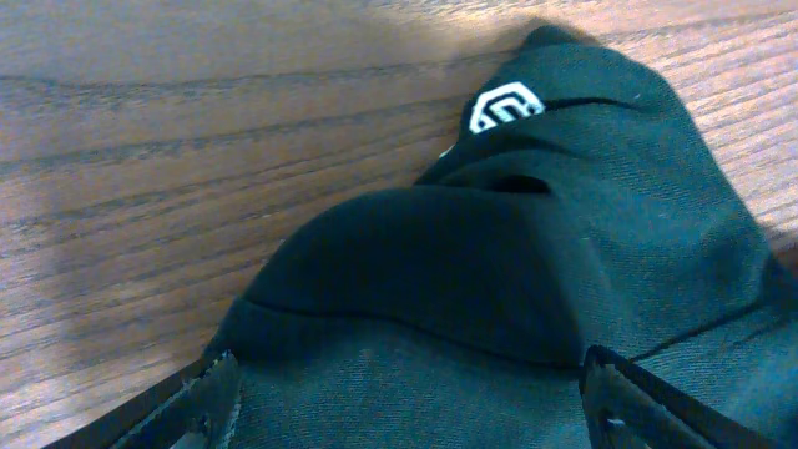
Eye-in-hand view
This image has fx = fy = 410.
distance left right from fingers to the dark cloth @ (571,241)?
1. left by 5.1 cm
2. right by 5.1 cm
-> 2.
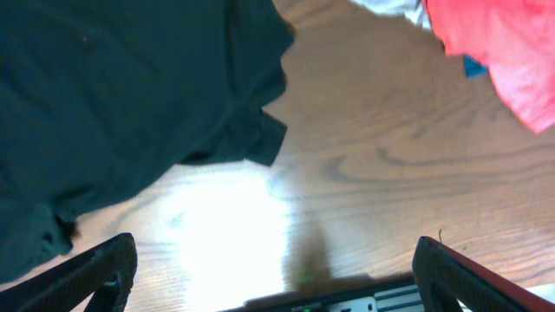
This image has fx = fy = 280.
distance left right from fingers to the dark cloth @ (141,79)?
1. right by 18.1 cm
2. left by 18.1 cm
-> 2.
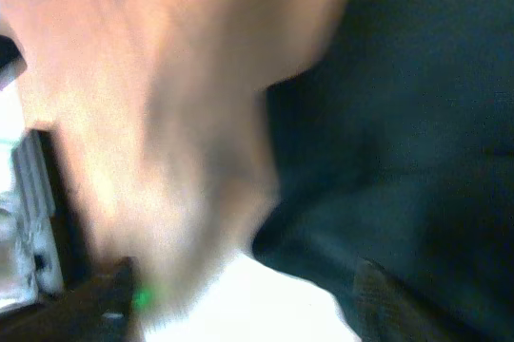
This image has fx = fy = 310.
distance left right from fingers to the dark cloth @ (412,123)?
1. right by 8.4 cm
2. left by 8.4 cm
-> 1.
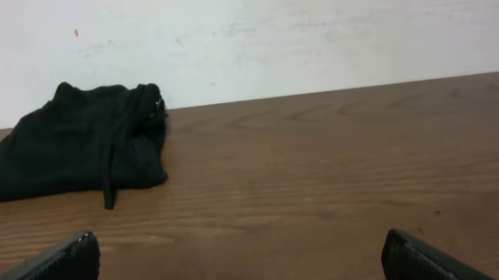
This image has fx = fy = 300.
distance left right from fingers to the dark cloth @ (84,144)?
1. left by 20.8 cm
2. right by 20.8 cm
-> 1.
